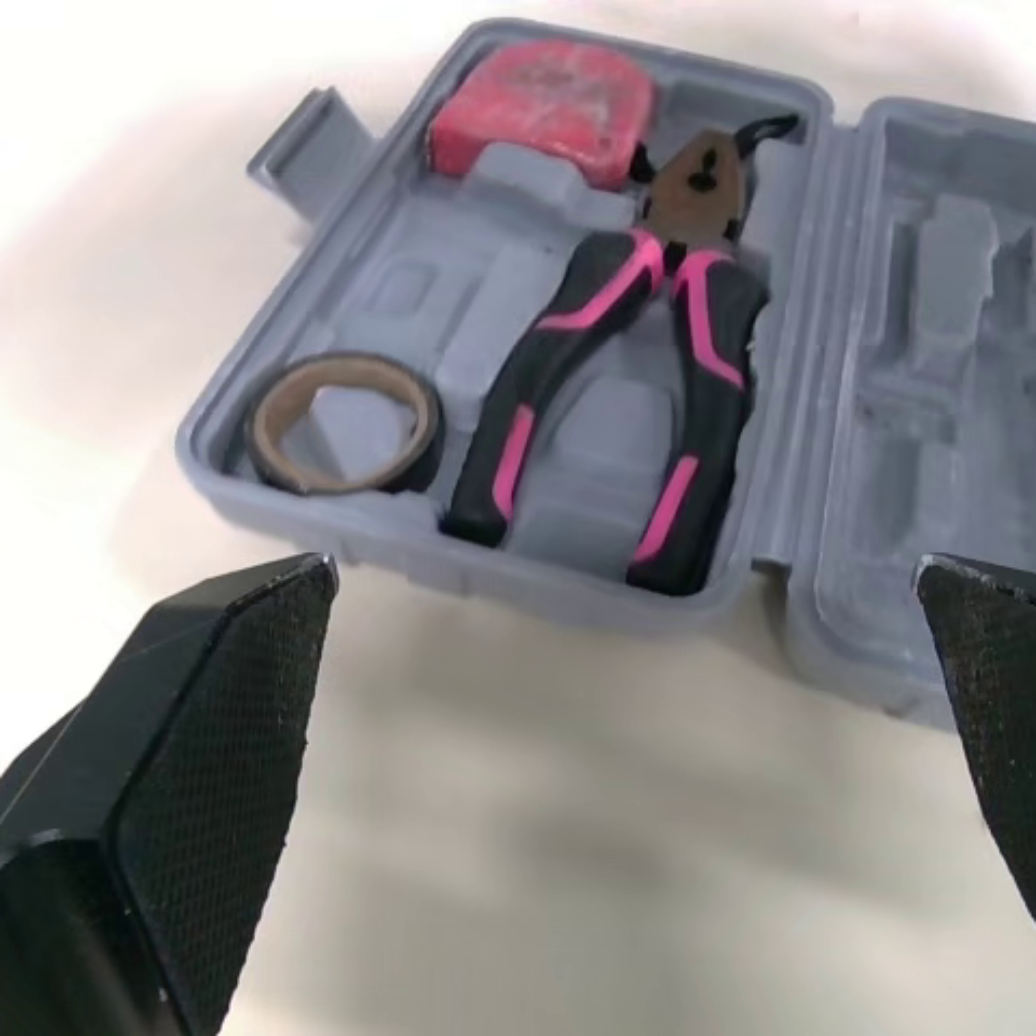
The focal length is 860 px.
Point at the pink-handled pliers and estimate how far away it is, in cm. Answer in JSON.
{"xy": [715, 357], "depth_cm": 19.8}
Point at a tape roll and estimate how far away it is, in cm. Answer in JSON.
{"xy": [350, 421], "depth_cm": 19.1}
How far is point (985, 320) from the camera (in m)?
0.227
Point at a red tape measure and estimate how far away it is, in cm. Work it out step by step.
Location: (544, 132)
Endpoints: (444, 101), (651, 121)
Span in pixels = √((651 − 444)² + (121 − 101)²) = 208 px
Physical span ≈ 6.0 cm
Depth = focal length × physical span ÷ span in pixels = 860 × 6.0 ÷ 208 = 24.8 cm
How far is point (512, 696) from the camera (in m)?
0.183
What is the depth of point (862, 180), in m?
0.239
